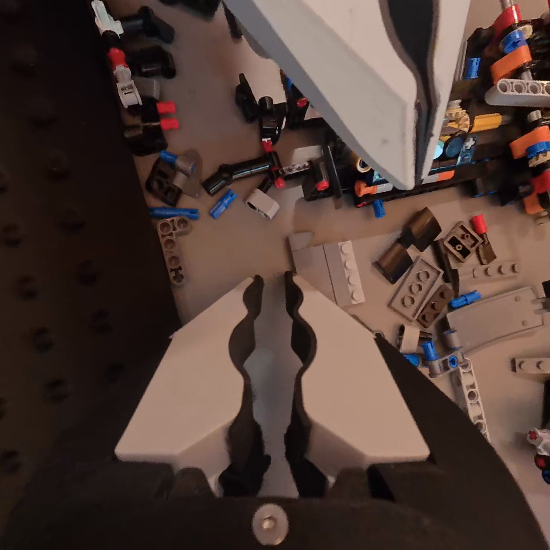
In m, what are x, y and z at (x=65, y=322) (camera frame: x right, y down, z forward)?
(-0.084, 0.020, 0.124)

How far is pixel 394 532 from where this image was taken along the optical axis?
44mm

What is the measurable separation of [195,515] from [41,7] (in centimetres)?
19.4

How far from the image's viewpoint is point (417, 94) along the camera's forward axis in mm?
76

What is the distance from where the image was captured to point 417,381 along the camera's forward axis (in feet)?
0.256

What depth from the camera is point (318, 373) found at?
0.080 metres

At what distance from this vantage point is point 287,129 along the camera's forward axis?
170mm

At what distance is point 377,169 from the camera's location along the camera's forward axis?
3.50 inches

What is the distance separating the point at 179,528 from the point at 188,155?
0.153 metres

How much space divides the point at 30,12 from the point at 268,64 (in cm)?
10.2

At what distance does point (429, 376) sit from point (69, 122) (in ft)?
0.628

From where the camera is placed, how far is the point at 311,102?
3.15 inches

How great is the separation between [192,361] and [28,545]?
4.6 centimetres

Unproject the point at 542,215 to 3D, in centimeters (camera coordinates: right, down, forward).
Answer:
(15.1, -3.2, 18.1)

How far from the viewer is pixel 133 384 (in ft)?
0.250

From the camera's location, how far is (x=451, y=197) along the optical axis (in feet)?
0.577

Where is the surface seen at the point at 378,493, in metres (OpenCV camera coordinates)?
(0.020, 0.042, 0.056)
